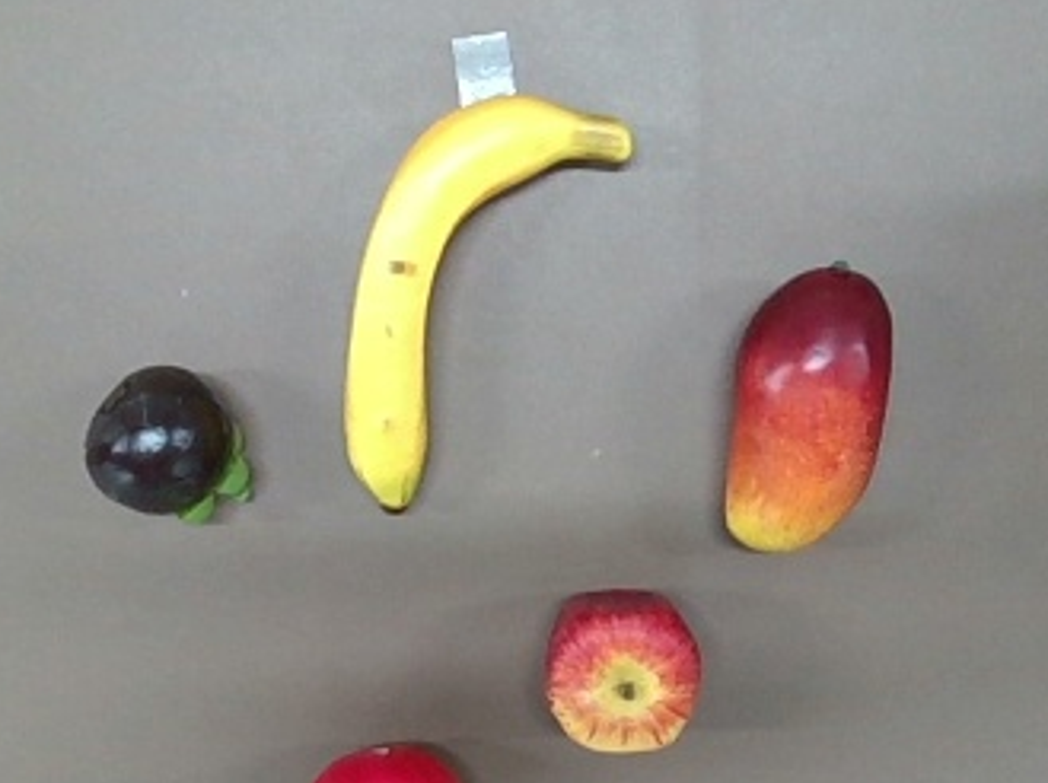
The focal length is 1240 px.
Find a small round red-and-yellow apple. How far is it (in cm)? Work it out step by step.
Position in the image: (625, 654)
Endpoints: (624, 590), (624, 752)
Apparent size = 752 - 590 = 162 px
True size ≈ 6.7 cm
Depth = focal length · true size / apparent size = 1240 · 6.7 / 162 = 51.3 cm
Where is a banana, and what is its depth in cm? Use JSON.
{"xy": [504, 138], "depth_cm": 50.5}
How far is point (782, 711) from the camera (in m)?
0.569
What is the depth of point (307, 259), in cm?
54.2
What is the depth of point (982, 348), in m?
0.542
